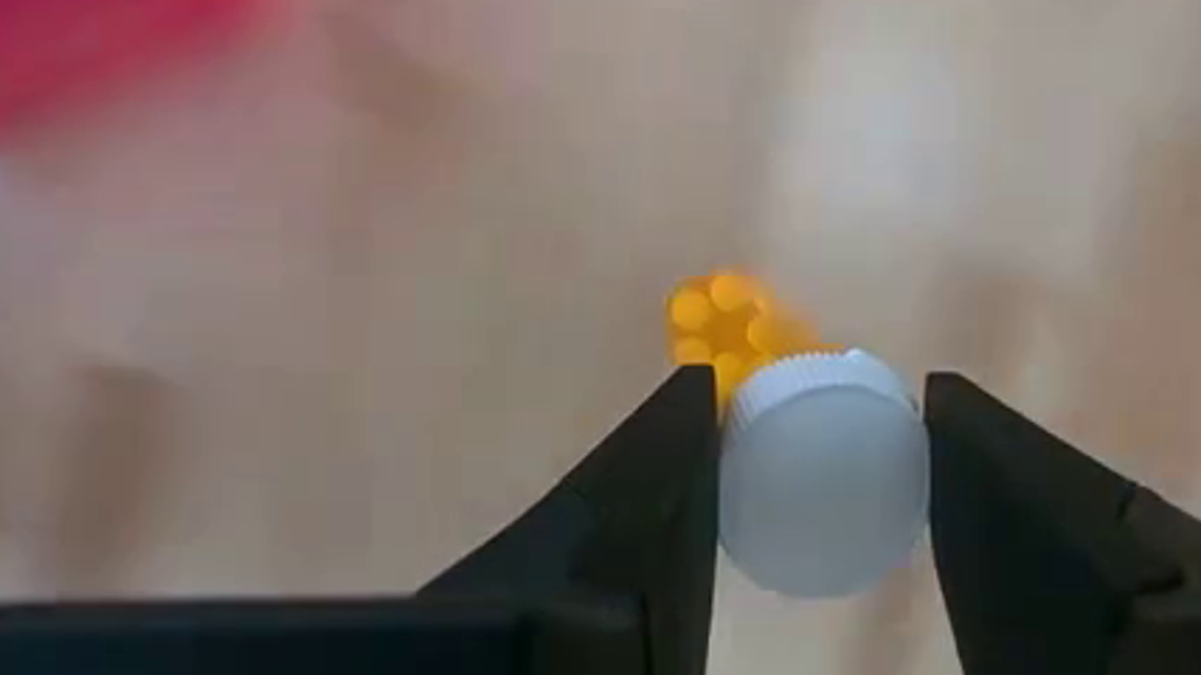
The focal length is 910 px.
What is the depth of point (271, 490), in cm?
24.1
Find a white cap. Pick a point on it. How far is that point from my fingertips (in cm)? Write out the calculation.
Where the fingertips would meet: pixel (823, 410), depth ≈ 11.0 cm
White cap: pixel (828, 454), depth ≈ 9.7 cm
Forward = object depth - fingertip depth = 9.7 - 11.0 = -1.3 cm
Right of the fingertips ≈ -0.1 cm
Down from the fingertips ≈ 0.3 cm
Distance = sqrt(forward^2 + right^2 + down^2) = sqrt((-1.3)^2 + (-0.1)^2 + 0.3^2) = 1.3 cm
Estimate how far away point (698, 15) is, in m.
0.24
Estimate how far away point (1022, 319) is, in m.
0.25
